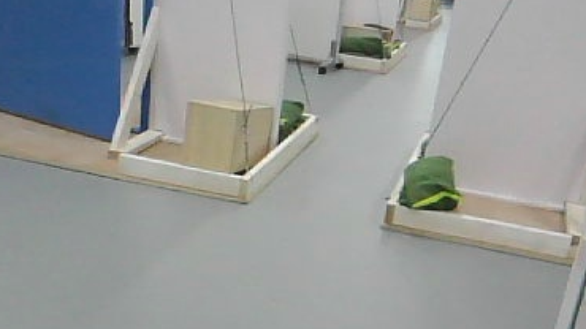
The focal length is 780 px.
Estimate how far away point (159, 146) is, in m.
3.422
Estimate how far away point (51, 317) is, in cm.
201.2
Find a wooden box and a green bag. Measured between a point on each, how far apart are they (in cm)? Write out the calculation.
Wooden box: pixel (216, 136), depth ≈ 300.7 cm
Green bag: pixel (429, 187), depth ≈ 277.7 cm
Difference across the image ≈ 79.9 cm
Depth difference = 300.7 - 277.7 = 23.0 cm
Distance = √(difference across the image² + depth difference²) = √(79.9² + 23.0²) = 83.1 cm
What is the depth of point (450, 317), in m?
2.223
